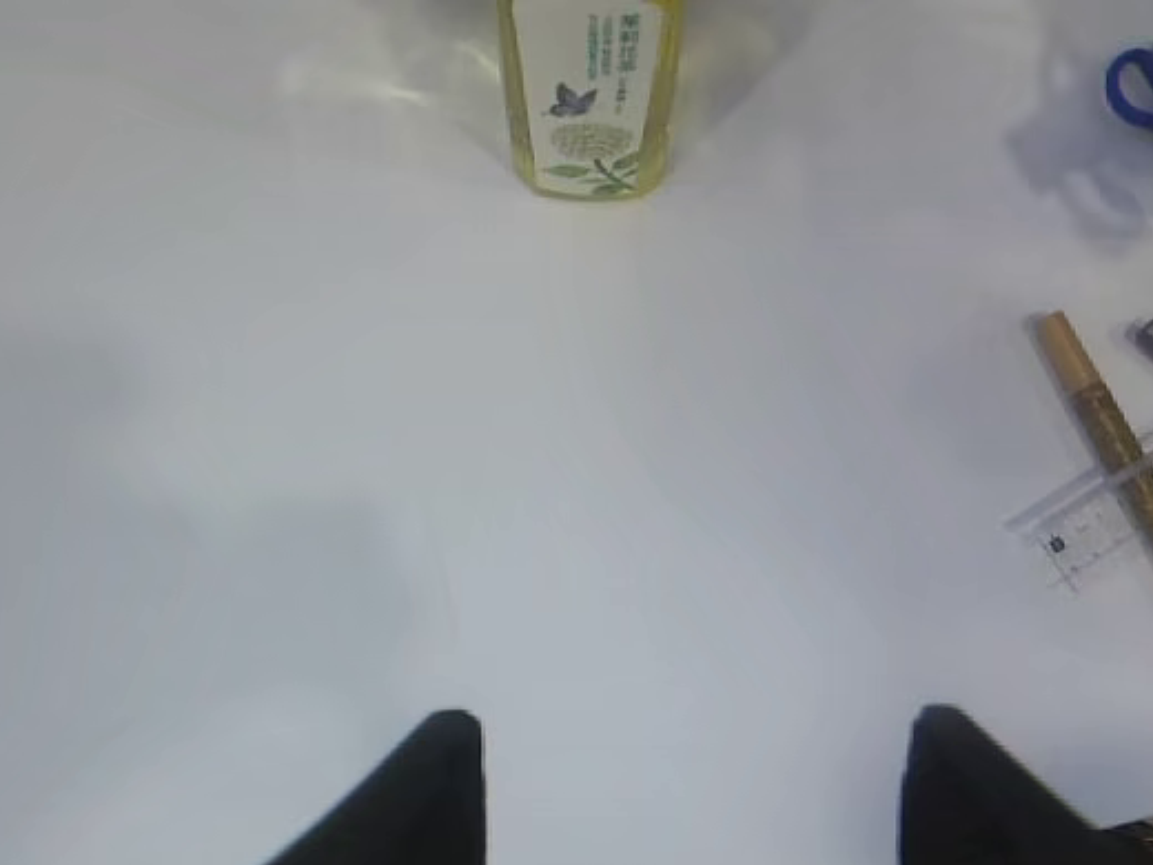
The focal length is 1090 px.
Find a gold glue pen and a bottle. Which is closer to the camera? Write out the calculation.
Gold glue pen: at (1145, 497), depth ≈ 41.6 cm
Bottle: at (588, 65), depth ≈ 33.8 cm
Compare the depths: 33.8 < 41.6
Closer: bottle
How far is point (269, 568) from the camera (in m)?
0.390
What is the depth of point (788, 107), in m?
0.447
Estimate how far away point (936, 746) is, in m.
0.108
